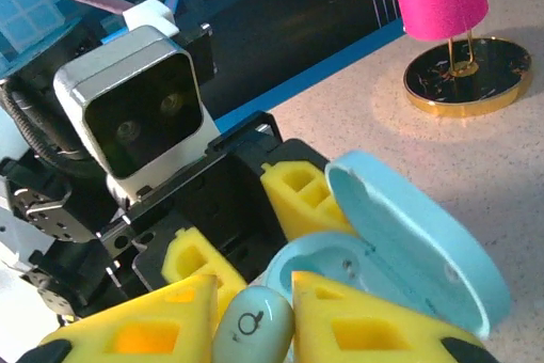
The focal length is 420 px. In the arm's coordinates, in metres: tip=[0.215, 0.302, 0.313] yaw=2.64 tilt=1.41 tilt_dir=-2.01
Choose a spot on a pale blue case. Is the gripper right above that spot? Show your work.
Pale blue case: pixel (414, 257)
Spot straight below the gripper: (253, 295)
Offset right in the image: about 0.038 m
Offset up in the image: about 0.023 m
Image right, in the arm's axes = (cos(yaw), sin(yaw)) = (cos(2.64), sin(2.64)) = (-0.877, 0.481)
Image up, in the arm's axes = (-sin(yaw), cos(yaw)) = (-0.481, -0.877)
Move = offset right * image right + offset up * image up = 0.038 * (-0.877, 0.481) + 0.023 * (-0.481, -0.877) = (-0.044, -0.002) m
New position = tip + move = (0.215, 0.302) + (-0.044, -0.002) = (0.171, 0.300) m
Distance to move = sqrt((-0.044)^2 + (-0.002)^2) = 0.044 m
Lined up (within 0.02 m)? 0.044 >= 0.02, so no
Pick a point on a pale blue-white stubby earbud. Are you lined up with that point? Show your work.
Pale blue-white stubby earbud: pixel (251, 343)
Spot straight below the gripper: (253, 295)
Offset right in the image: about 0.001 m
Offset up in the image: about -0.014 m
Image right, in the arm's axes = (cos(yaw), sin(yaw)) = (cos(2.64), sin(2.64)) = (-0.877, 0.481)
Image up, in the arm's axes = (-sin(yaw), cos(yaw)) = (-0.481, -0.877)
Move = offset right * image right + offset up * image up = 0.001 * (-0.877, 0.481) + (-0.014) * (-0.481, -0.877) = (0.006, 0.013) m
New position = tip + move = (0.215, 0.302) + (0.006, 0.013) = (0.221, 0.315) m
Distance to move = sqrt(0.006^2 + 0.013^2) = 0.014 m
Lined up (within 0.02 m)? 0.014 < 0.02, so yes
